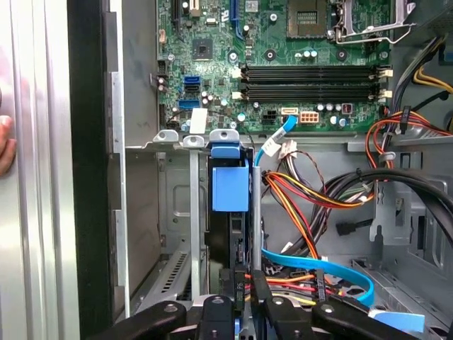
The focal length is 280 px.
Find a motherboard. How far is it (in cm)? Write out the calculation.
Location: (255, 61)
Opposite edges: (158, 66), (388, 66)
Apparent size = 388 - 158 = 230 px
Real size: about 23.6 cm
Depth = focal length * real size / apparent size = 280 * 23.6 / 230 = 28.7 cm
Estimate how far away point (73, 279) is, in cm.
33.8
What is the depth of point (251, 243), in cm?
17.7
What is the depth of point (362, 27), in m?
0.29
